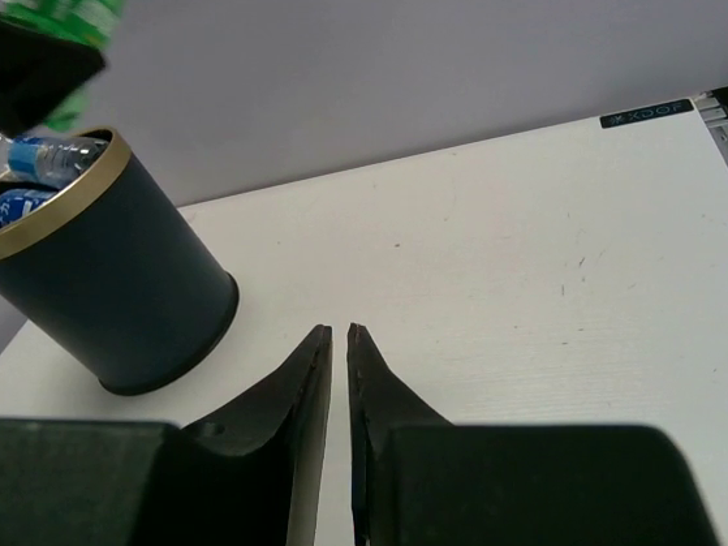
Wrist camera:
For this image, determine the depth of the surface at column 136, row 77.
A) 377mm
B) 824mm
=> B
For this image, determine the depth of the surface at column 283, row 340.
A) 631mm
B) 2003mm
C) 1124mm
D) 3570mm
=> A
For this image, determine the depth of the surface at column 595, row 540.
A) 14mm
B) 30mm
=> B
For this image, determine the depth of the surface at column 383, row 108.
A) 789mm
B) 1261mm
=> A
